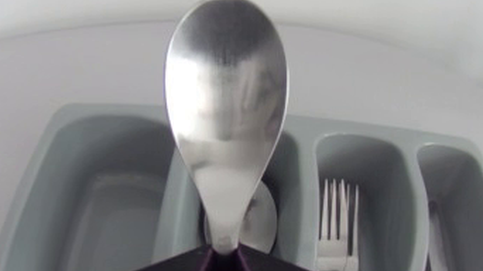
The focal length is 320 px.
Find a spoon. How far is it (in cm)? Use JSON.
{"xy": [228, 74], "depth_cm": 9.2}
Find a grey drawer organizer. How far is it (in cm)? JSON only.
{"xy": [105, 211], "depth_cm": 20.0}
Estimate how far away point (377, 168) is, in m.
0.18
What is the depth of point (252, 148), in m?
0.10
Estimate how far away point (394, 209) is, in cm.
16.9
